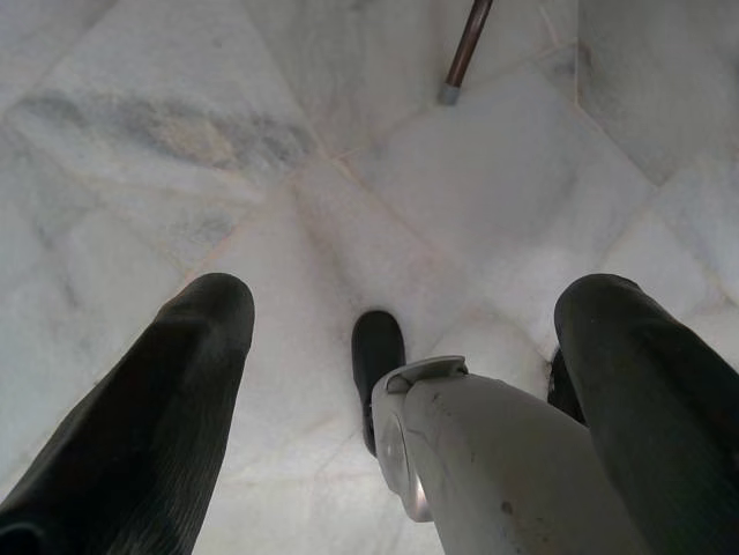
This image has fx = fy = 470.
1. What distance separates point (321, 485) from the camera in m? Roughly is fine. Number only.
0.61
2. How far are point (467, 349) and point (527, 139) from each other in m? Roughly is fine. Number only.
0.29
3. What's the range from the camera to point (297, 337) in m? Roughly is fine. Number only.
0.61
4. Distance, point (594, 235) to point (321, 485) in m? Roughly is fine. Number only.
0.50
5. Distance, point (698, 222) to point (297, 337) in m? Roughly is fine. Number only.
0.58
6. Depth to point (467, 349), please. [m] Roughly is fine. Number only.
0.62
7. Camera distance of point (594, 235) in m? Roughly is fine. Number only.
0.63
